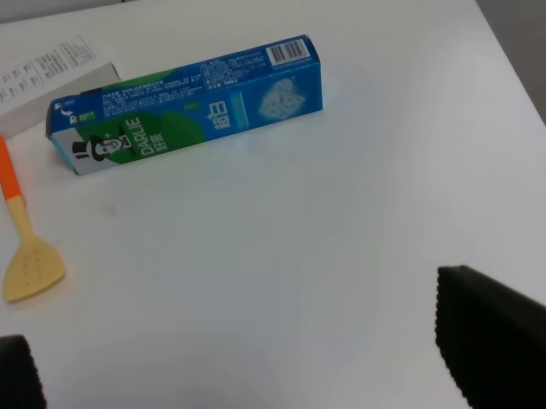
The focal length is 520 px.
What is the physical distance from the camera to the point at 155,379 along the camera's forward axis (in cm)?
33.6

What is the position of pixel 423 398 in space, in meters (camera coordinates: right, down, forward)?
(0.091, 0.117, 0.318)

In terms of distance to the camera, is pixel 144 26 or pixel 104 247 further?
pixel 144 26

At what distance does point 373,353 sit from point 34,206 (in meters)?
0.293

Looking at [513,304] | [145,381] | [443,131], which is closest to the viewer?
[513,304]

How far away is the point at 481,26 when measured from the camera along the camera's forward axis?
55.2 centimetres

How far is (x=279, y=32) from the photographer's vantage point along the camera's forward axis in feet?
1.860

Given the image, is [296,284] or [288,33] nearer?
[296,284]

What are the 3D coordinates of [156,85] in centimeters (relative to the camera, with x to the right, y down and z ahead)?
(-9.8, -10.0, 43.8)

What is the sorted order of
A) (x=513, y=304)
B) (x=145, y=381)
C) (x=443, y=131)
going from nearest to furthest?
(x=513, y=304)
(x=145, y=381)
(x=443, y=131)

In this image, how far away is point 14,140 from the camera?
0.485 meters

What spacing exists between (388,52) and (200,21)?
0.699ft

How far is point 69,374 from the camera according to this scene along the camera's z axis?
0.341 meters

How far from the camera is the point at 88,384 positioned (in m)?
0.336

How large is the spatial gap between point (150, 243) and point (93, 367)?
0.099m

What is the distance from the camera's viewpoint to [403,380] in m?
0.325

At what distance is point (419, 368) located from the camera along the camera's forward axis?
0.329 m

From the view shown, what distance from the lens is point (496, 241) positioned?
1.260ft

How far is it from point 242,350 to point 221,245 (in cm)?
8.7

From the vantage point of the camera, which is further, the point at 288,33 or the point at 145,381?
the point at 288,33

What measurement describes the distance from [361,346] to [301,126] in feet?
0.696

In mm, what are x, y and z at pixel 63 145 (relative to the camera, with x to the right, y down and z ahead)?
(-170, -48, 425)

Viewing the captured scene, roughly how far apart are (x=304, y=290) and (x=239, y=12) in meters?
0.366
